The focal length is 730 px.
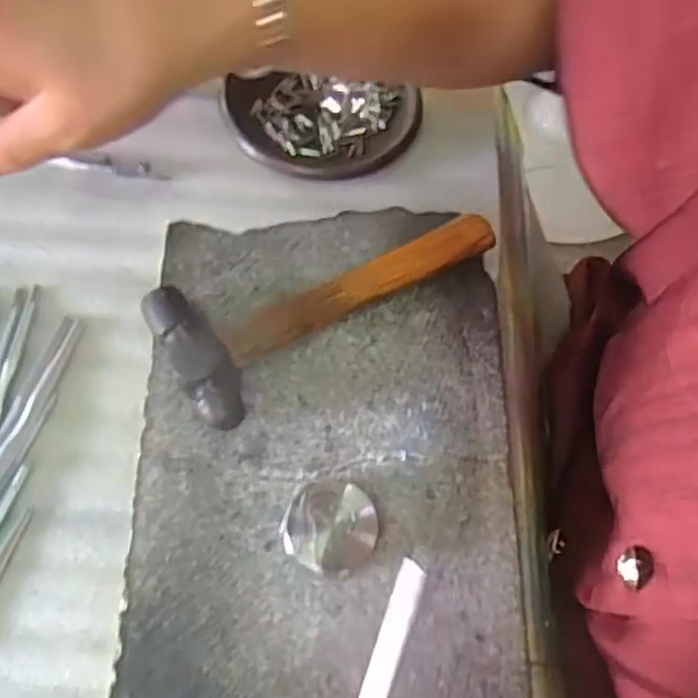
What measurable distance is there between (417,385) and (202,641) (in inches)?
5.13

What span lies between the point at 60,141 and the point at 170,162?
0.12 metres

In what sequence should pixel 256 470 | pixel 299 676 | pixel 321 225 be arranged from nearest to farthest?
pixel 299 676 < pixel 256 470 < pixel 321 225

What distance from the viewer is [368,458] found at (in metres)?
0.29

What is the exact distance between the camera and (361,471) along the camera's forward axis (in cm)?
29.3

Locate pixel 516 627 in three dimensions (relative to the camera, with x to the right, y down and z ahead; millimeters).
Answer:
(64, 106, 275)

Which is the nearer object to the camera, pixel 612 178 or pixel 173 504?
pixel 173 504

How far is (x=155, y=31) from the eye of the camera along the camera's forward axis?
0.27 meters

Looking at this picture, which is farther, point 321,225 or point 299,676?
point 321,225

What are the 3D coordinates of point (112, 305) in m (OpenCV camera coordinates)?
(-0.122, -0.022, 0.373)

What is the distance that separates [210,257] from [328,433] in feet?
0.32

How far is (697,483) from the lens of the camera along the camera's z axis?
231 millimetres

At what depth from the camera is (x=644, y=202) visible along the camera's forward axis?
34.3 cm

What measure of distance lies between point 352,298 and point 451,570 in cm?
11.8

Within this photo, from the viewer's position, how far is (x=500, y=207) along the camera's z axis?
425mm

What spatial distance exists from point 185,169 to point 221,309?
0.13 meters

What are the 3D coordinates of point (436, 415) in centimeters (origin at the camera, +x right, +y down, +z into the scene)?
(3.7, 2.8, 30.7)

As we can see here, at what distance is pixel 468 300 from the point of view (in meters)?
0.33

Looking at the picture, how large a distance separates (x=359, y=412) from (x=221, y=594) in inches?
3.52

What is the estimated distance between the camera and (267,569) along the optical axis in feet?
0.90

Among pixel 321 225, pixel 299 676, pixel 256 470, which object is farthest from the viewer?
pixel 321 225

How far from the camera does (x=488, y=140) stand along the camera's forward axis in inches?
16.73

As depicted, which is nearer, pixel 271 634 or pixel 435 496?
pixel 271 634
